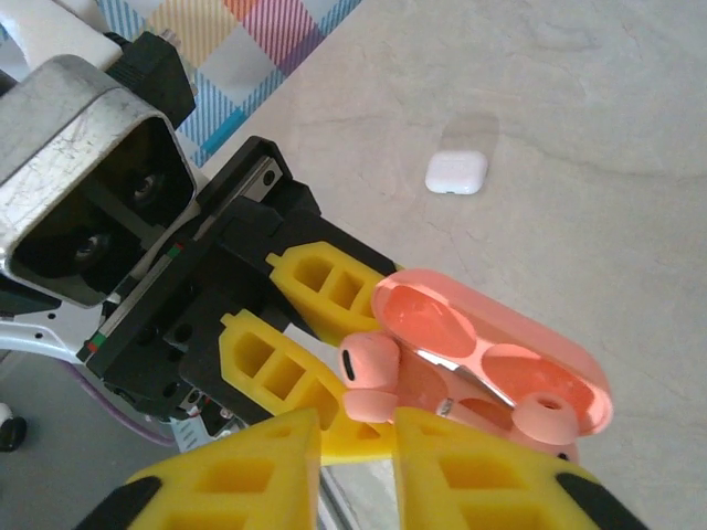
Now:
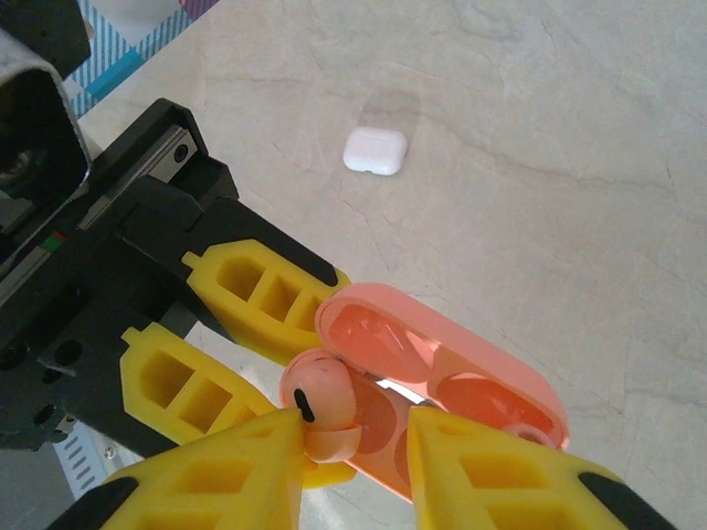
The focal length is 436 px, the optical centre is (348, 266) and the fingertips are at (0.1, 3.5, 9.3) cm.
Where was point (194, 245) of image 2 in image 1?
[276, 247]
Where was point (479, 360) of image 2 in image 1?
[523, 336]
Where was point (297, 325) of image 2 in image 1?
[361, 312]
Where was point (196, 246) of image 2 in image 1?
[277, 248]
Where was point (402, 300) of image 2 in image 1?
[448, 283]
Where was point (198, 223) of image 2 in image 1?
[278, 230]
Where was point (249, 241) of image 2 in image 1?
[320, 242]
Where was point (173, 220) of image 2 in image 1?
[259, 228]
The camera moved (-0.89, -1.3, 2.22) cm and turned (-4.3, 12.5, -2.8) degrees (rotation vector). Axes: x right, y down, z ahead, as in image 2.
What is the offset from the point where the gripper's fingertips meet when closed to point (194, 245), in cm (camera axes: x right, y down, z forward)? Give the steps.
Same point in image 1: (276, 247)
Lens distortion: small
With the camera's turn undone = (276, 247) rotated by (4.3, -12.5, 2.8) degrees = (174, 205)
Disparity in y = 205 − 245 = -40 px
Pixels from centre = 205 − 266 = -61 px
Depth = (focal length × move down − pixels from centre × move ahead) ÷ disparity = (436 × (-1.3) − (-61) × 2.22) ÷ (-40) = (-566.8 − (-135.42)) ÷ (-40) = -431.38 ÷ (-40) = 10.8 cm
Right of the camera = (x − centre x) × depth ÷ focal length = (194 − 348) × 10.8 ÷ 436 = -3.8 cm
Down from the camera = (y − centre y) × depth ÷ focal length = (245 − 266) × 10.8 ÷ 436 = -0.5 cm
Offset = (right, down, depth) − fingertips = (-3.8, -0.5, 10.8) − (0.1, 3.5, 9.3) = (-3.9, -4.0, 1.5) cm
Would the fingertips close on that exact spot? no
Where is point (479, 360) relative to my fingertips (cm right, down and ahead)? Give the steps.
Same point in image 1: (523, 336)
Lens distortion: small
With the camera's turn undone = (523, 336) rotated by (4.3, -12.5, 2.8) degrees = (416, 305)
Disparity in x = 416 − 479 = -63 px
Pixels from centre = 416 − 348 = 68 px
Depth = (focal length × move right − pixels from centre × move ahead) ÷ disparity = (436 × (-0.89) − 68 × 2.22) ÷ (-63) = (-388.04 − 150.96) ÷ (-63) = -539 ÷ (-63) = 8.6 cm
Right of the camera = (x − centre x) × depth ÷ focal length = (479 − 348) × 8.6 ÷ 436 = 2.6 cm
Down from the camera = (y − centre y) × depth ÷ focal length = (360 − 266) × 8.6 ÷ 436 = 1.9 cm
Offset = (right, down, depth) − fingertips = (2.6, 1.9, 8.6) − (0.1, 3.5, 9.3) = (2.5, -1.6, -0.7) cm
Would the fingertips close on that exact spot? maybe
